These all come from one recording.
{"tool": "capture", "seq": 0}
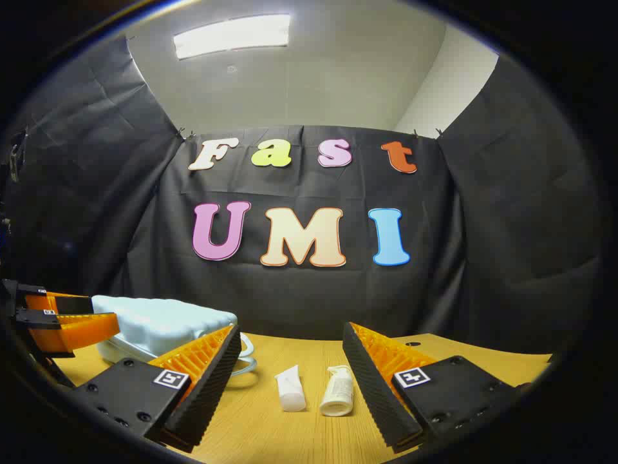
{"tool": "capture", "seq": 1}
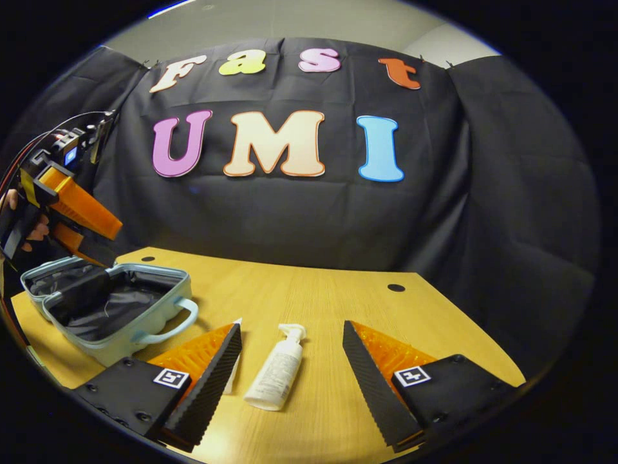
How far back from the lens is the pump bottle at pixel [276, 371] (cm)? 18.5 centimetres
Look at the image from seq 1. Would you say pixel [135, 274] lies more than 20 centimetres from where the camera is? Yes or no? yes
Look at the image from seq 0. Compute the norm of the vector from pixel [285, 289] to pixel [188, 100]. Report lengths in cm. 282.0 centimetres
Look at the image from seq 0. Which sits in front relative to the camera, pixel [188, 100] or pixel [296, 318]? pixel [296, 318]
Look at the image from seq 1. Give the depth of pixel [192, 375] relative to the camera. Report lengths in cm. 6.1 centimetres
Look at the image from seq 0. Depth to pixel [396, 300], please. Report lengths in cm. 75.7 centimetres
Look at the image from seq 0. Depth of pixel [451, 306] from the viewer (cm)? 72.2 centimetres
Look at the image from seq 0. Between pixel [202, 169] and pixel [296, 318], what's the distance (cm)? 105.7 centimetres
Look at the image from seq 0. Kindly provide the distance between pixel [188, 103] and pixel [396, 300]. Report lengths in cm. 315.0 centimetres
